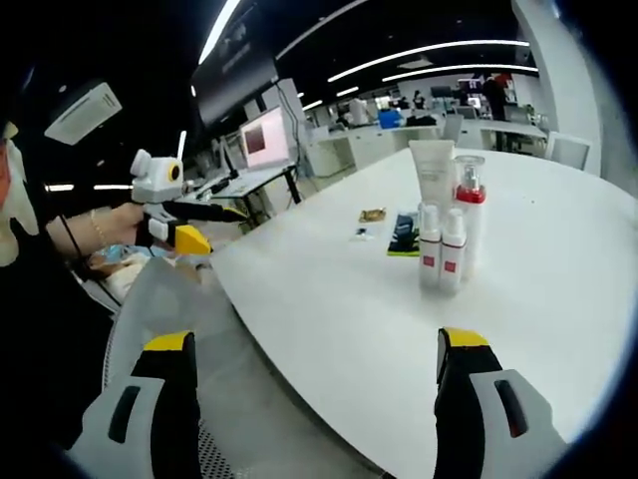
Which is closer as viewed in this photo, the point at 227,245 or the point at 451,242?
the point at 451,242

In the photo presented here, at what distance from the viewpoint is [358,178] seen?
0.818 metres

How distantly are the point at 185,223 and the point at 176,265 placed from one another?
749mm

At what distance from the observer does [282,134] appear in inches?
28.29

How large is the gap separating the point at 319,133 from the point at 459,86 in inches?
144.41

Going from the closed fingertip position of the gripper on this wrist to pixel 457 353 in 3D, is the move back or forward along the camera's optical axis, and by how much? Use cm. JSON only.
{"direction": "back", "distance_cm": 6.2}

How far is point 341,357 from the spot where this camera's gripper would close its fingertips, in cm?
12.6

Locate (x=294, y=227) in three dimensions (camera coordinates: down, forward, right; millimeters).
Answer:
(-39, 592, -59)

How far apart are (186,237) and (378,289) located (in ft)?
0.855

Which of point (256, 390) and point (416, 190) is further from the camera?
point (416, 190)

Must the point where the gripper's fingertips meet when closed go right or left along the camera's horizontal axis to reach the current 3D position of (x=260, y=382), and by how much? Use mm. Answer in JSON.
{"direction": "left", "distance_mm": 88}

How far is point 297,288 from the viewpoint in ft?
1.177

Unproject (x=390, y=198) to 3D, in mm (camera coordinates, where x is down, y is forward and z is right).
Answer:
(-120, 557, 209)

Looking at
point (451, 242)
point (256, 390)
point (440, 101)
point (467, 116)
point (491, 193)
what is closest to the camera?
point (451, 242)

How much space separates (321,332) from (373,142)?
2.859 m

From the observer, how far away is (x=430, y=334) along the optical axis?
20.4 cm

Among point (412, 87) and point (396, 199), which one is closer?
point (396, 199)

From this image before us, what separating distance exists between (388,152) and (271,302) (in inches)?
106.61

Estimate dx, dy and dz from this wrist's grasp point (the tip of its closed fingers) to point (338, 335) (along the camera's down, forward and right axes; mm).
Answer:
(66, 124, 18)

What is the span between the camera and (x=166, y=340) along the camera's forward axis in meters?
0.076

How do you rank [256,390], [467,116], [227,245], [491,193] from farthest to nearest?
[467,116]
[227,245]
[491,193]
[256,390]

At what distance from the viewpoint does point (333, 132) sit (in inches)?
151.06

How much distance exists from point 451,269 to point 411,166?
68.4cm

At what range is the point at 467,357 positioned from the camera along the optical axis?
0.199 ft

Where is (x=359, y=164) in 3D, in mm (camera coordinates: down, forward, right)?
(-1171, 3025, 666)

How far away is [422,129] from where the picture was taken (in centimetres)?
198.9

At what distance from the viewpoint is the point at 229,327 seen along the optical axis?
0.338 meters
